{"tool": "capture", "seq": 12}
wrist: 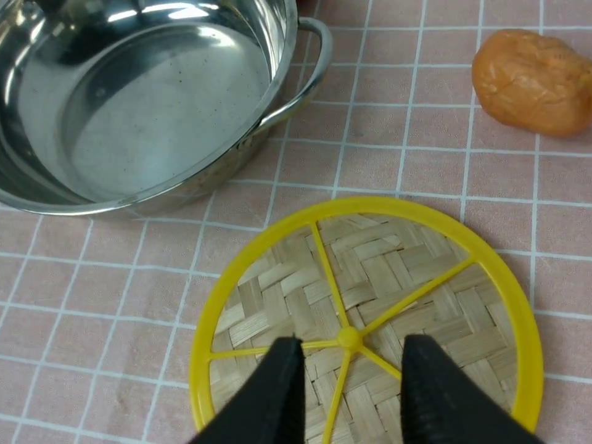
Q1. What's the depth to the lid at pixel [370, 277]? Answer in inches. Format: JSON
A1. {"value_in": 14.4}

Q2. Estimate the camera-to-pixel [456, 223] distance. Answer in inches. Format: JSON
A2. {"value_in": 14.8}

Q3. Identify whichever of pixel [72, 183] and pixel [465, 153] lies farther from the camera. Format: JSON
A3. {"value": "pixel [72, 183]"}

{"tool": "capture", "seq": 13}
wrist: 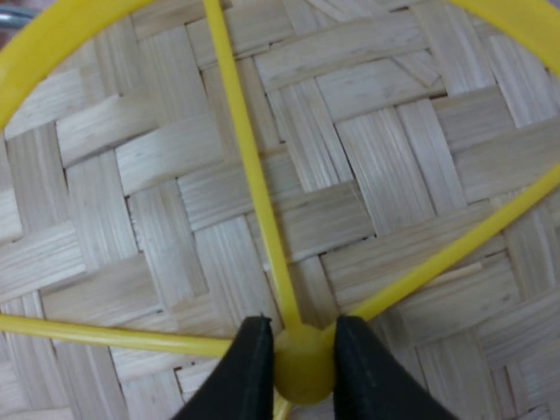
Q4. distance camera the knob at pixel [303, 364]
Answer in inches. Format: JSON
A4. {"value_in": 4.3}

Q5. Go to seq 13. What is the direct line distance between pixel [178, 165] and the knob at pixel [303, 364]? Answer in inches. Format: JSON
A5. {"value_in": 2.2}

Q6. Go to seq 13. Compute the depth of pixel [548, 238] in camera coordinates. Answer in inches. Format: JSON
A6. {"value_in": 5.3}

